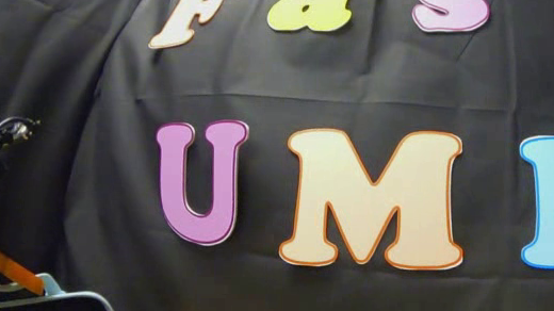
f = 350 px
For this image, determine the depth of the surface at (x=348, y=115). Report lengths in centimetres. It's roughly 70.9 centimetres from the lens.
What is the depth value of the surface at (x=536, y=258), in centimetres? Close to 47.7 centimetres.
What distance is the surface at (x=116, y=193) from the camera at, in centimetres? 92.1 centimetres or so.
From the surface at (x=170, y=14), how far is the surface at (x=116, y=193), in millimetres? 670 millimetres
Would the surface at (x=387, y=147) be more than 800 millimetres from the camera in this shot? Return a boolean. False
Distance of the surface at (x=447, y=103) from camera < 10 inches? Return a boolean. False
